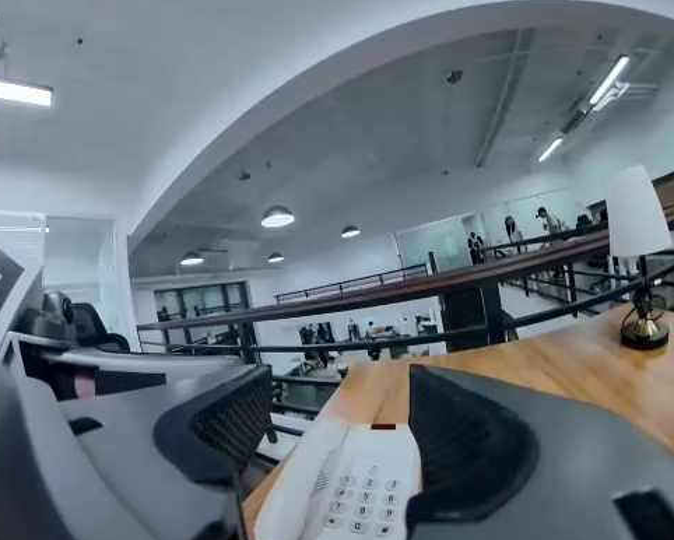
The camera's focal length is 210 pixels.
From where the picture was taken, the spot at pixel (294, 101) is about 1075mm away.
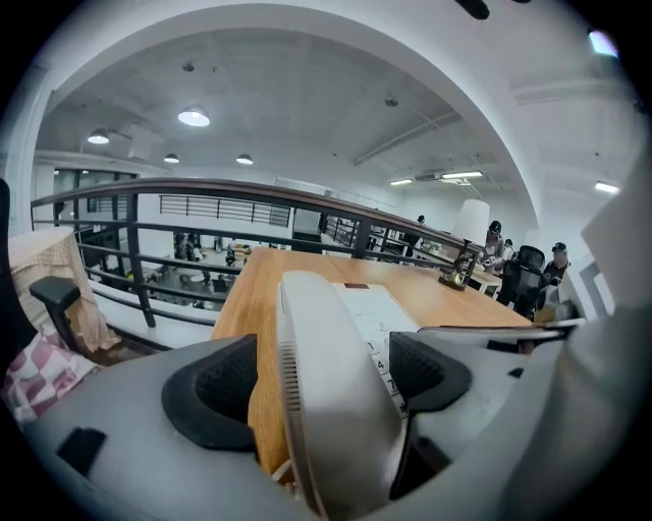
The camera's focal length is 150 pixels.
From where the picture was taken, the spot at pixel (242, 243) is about 7436mm away.
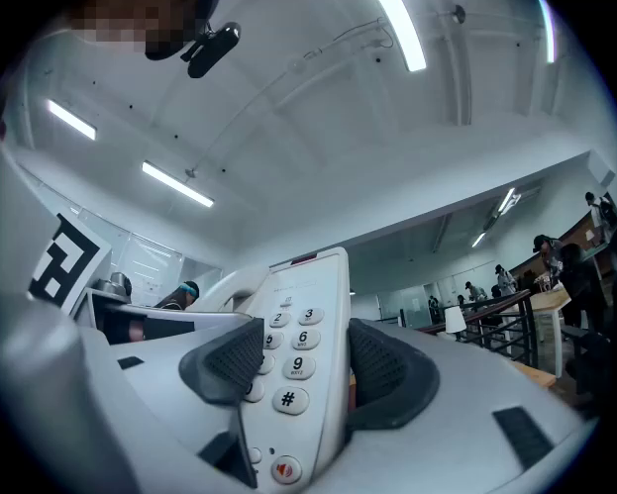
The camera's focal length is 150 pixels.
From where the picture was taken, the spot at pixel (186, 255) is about 2632mm away.
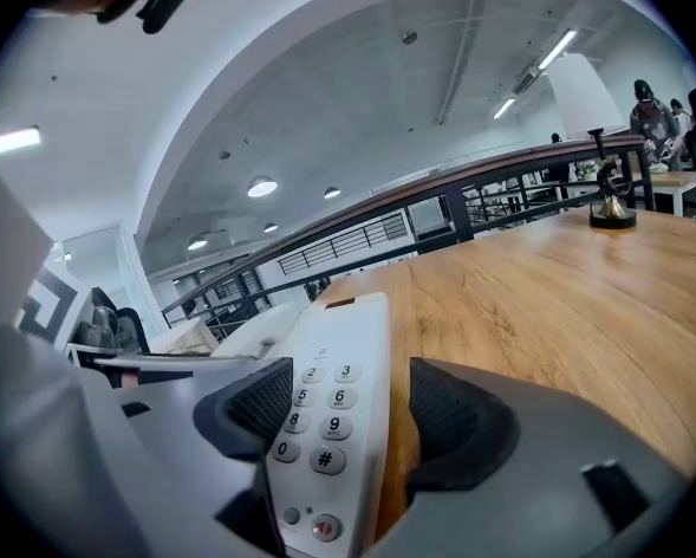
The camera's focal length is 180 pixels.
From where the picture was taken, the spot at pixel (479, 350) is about 147mm away.
